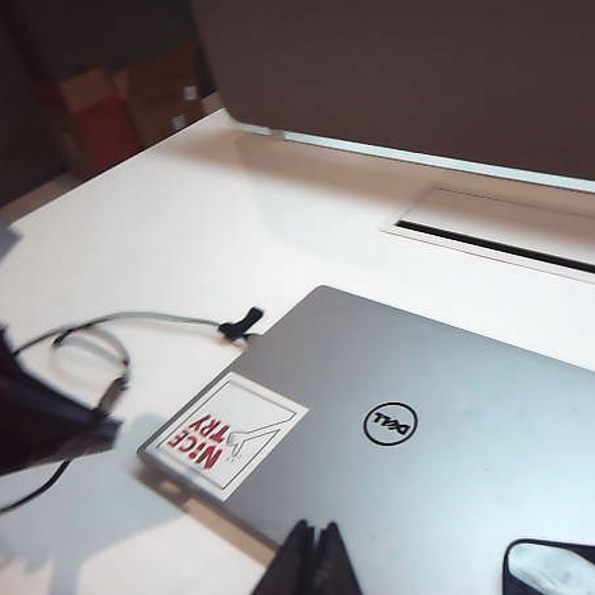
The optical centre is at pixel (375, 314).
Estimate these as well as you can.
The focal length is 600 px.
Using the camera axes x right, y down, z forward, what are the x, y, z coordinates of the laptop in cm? [5.1, 9.0, 41.9]
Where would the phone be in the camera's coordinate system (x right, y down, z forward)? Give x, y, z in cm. [10.3, 14.7, 32.5]
